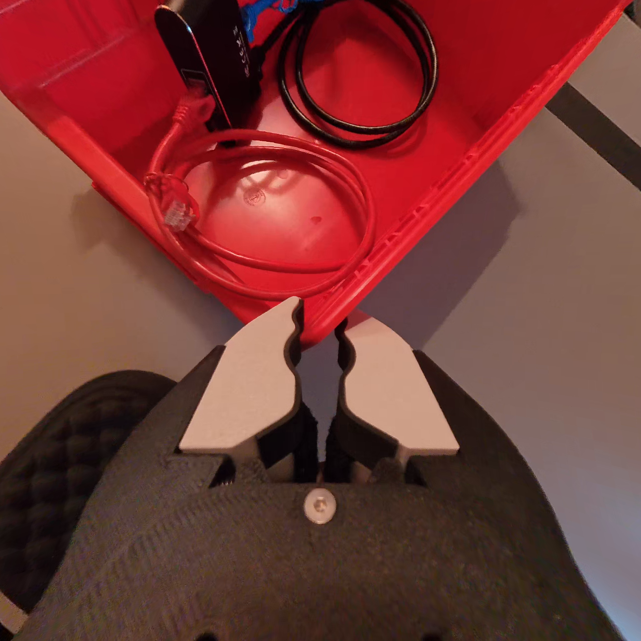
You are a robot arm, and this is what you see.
Where along the depth axis is pixel (116,33), counting from the camera (cm)?

15.3 centimeters

Give an estimate of the distance between pixel (512,53) and pixel (462,232). Use cm.

12.6 centimeters

How far off is pixel (467,57) from whoever took this picture (cm)?

21.6 centimeters

Give me the depth of pixel (462,232). Use cm.

23.3 centimeters

is pixel (263,319) nearer to camera compared to pixel (496,16)

yes

